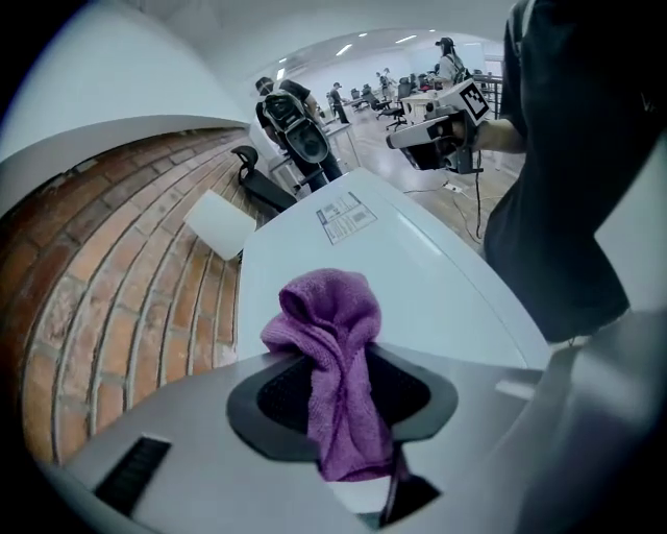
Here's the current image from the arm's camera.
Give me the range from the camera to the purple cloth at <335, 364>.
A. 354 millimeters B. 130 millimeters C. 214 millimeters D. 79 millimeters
D.
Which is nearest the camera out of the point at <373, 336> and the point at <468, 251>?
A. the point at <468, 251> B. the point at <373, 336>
B.
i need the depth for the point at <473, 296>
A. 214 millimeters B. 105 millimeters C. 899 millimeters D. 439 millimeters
B.
